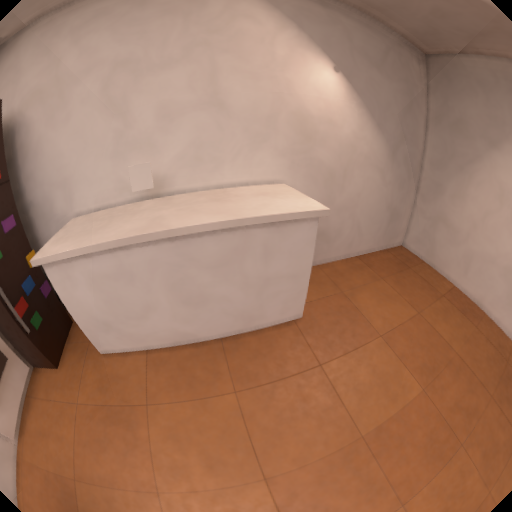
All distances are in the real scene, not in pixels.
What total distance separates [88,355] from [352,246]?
2689mm

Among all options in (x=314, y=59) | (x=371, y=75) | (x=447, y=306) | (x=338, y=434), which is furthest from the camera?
(x=447, y=306)

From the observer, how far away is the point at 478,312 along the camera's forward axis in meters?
1.26

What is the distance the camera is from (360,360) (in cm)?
115.1

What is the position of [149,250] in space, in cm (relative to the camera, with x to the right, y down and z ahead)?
(-50.0, -2.6, 89.7)

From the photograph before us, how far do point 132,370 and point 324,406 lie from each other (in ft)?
3.99

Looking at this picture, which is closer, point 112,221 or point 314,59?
point 112,221

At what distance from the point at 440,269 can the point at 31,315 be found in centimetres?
400.2

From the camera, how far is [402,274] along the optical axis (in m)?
1.91

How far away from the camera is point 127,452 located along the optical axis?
0.61m

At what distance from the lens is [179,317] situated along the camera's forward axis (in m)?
1.16

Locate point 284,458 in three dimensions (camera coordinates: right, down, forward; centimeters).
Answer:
(14.0, 99.8, 68.0)

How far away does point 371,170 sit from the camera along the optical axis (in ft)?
5.59

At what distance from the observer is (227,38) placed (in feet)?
2.75

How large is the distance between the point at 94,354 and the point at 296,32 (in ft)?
9.30

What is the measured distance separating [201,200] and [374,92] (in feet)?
5.98

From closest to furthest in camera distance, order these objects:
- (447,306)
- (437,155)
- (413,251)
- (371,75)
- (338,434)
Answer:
(338,434), (371,75), (447,306), (437,155), (413,251)

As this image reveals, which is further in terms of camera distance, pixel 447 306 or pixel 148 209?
pixel 447 306

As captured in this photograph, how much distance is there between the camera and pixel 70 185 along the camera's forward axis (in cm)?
101.4

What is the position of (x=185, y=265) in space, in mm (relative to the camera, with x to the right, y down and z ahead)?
(-350, 47, 998)

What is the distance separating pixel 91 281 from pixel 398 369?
1.94m

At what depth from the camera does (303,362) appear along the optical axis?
46.74 inches

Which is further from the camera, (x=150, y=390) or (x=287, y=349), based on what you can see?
(x=287, y=349)
